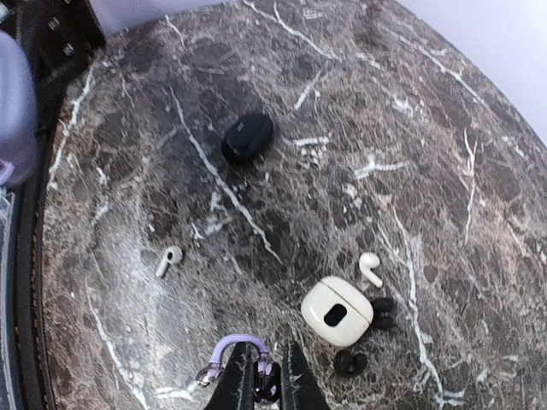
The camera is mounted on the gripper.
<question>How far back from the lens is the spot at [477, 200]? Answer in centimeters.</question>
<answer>26.8</answer>
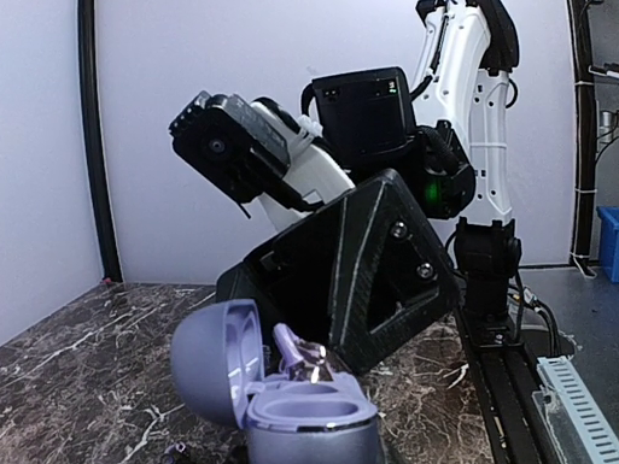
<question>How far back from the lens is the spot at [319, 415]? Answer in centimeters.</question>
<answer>7.7</answer>
